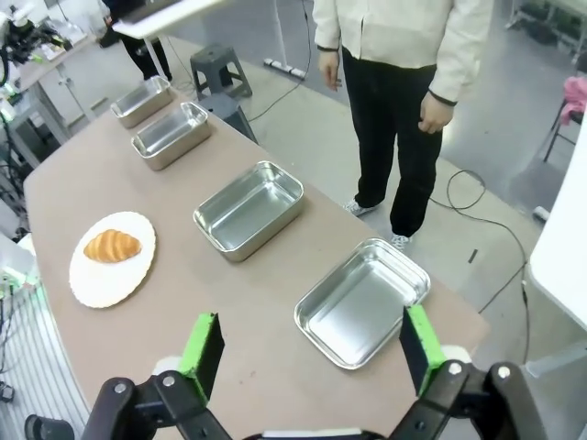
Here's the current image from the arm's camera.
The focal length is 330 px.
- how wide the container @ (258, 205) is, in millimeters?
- ~188 millimeters
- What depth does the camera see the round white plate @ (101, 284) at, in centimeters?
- ~57.6 centimeters
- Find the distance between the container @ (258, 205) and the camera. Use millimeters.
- ~634 millimeters
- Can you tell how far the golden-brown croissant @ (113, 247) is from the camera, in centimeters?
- ~59.6 centimeters
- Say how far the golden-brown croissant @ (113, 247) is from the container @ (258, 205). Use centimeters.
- ~30.7 centimeters
